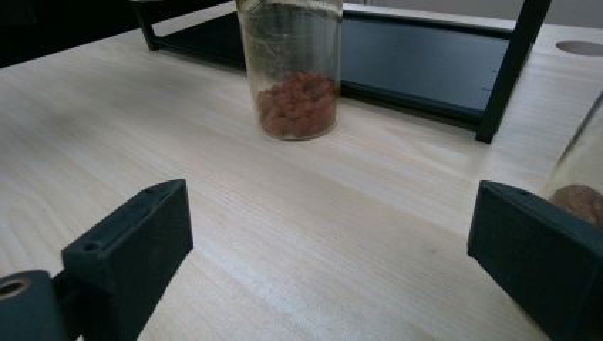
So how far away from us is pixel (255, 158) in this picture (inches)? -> About 8.2 in
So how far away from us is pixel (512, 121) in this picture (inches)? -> About 8.9 in
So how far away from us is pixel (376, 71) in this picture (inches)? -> About 11.2 in
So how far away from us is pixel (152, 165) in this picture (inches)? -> About 8.2 in
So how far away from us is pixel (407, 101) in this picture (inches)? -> About 9.1 in
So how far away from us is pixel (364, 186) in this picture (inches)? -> About 7.2 in
